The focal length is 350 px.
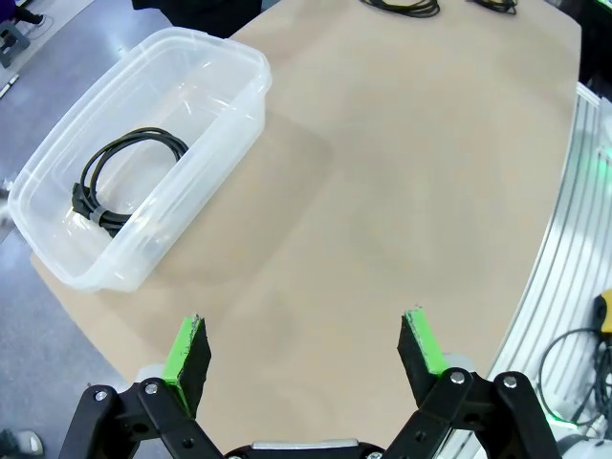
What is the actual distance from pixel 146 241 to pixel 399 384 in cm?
30.7

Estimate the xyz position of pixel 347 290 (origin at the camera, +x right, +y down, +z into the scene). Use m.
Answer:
(0.047, 0.061, 0.379)

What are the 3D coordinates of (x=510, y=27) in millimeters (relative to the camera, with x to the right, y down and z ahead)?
(441, -447, 553)

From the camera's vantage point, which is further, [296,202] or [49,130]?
[49,130]

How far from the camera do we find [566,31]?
0.568m

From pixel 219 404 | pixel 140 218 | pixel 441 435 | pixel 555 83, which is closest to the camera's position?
pixel 441 435

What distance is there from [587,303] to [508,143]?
1.181ft

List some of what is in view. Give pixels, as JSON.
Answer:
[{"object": "clear plastic bin", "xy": [239, 116]}]

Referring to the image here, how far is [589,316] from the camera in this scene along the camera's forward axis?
0.485 metres

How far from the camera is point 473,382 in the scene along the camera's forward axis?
0.093m

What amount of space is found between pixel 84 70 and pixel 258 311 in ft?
7.852

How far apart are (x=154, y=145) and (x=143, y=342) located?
272 mm

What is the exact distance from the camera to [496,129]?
45.4 cm

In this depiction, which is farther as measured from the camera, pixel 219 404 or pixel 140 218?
pixel 219 404

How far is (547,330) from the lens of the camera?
19.07 inches

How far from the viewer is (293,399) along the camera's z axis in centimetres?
33.9

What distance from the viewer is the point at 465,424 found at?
89 millimetres

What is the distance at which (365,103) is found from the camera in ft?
1.545
